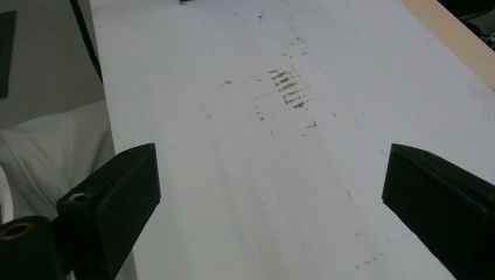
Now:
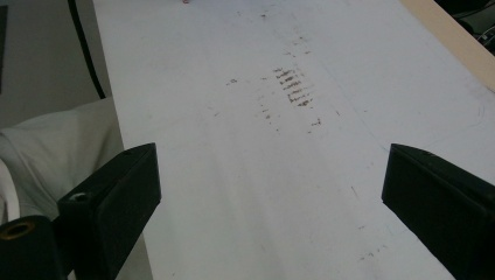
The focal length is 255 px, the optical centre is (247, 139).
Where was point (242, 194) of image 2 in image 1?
[233, 198]
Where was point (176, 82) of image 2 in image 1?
[170, 83]
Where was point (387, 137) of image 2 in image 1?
[385, 139]
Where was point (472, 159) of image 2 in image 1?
[475, 163]
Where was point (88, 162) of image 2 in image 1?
[84, 164]
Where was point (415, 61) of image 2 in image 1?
[415, 61]
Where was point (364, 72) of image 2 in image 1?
[363, 73]
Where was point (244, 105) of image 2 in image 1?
[238, 107]
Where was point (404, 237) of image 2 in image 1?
[402, 244]
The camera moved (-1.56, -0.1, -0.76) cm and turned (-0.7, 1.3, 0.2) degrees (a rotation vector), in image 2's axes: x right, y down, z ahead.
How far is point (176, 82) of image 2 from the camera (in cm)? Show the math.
Match in image 1: (170, 83)
Lens distortion: small
With the camera's turn undone = (170, 83) rotated by (0.7, -1.3, -0.2) degrees = (163, 80)
Disparity in x = 163 − 176 = -13 px
Pixels from centre = 163 − 247 = -84 px
Depth = (focal length × move right − pixels from centre × move ahead) ÷ disparity = (255 × (-1.56) − (-84) × (-0.76)) ÷ (-13) = (-397.8 − 63.84) ÷ (-13) = -461.64 ÷ (-13) = 35.5 cm
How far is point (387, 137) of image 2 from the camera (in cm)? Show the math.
Match in image 1: (385, 139)
Lens distortion: small
With the camera's turn undone = (385, 139) rotated by (0.7, -1.3, -0.2) degrees = (378, 135)
Disparity in x = 378 − 387 = -9 px, too small to triangulate
Depth ≈ 32.8 cm
